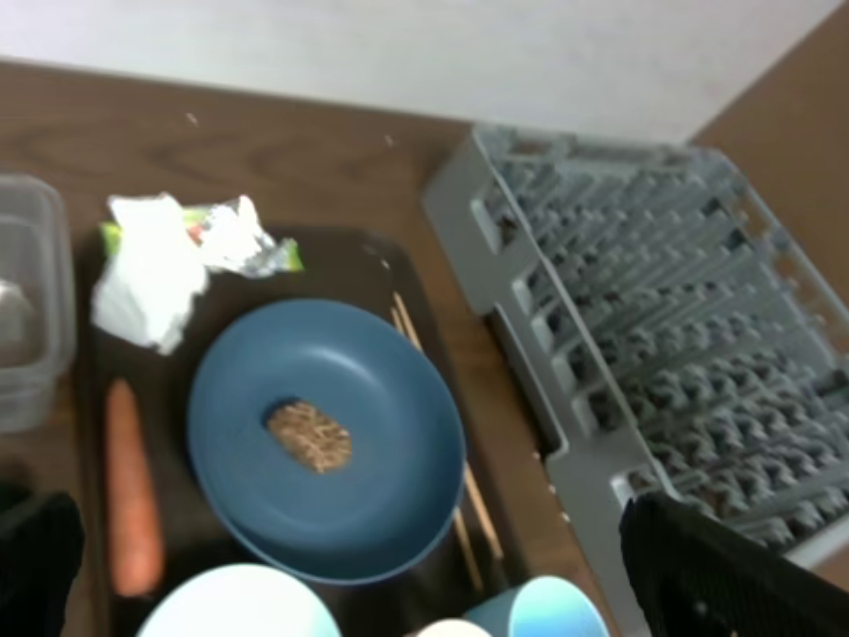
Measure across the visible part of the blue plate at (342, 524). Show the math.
Actual size: about 20.1 cm
Edges: (220, 337), (430, 547)
Size in pixels = sqrt((430 - 220)^2 + (547 - 337)^2) = 297 px
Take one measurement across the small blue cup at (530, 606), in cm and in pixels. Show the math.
Actual size: about 7.1 cm
Edges: (480, 606), (593, 606)
Size in pixels = 593 - 480 = 113 px
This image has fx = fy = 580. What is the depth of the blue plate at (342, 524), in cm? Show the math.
Distance = focal length * actual size / size in pixels = 580 * 20.1 / 297 = 39.3 cm
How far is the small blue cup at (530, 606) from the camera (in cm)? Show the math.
Distance = focal length * actual size / size in pixels = 580 * 7.1 / 113 = 36.4 cm
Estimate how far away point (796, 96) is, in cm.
84.5
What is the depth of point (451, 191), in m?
0.595
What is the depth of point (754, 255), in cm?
78.8
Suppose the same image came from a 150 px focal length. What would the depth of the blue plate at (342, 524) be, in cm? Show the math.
Distance = focal length * actual size / size in pixels = 150 * 20.1 / 297 = 10.2 cm
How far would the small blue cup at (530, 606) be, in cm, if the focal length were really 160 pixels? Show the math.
Distance = focal length * actual size / size in pixels = 160 * 7.1 / 113 = 10.1 cm
